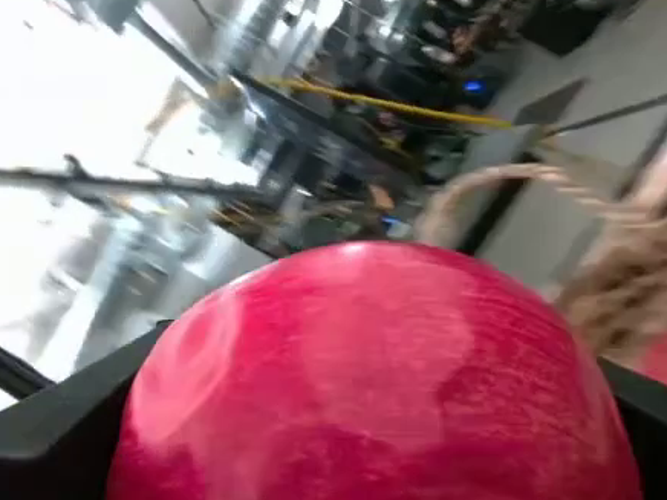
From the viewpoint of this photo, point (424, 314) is 0.07 m away.
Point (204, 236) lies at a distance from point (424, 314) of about 5.47 m.
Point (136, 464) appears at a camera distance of 0.06 m.
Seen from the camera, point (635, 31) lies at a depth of 3.65 m.
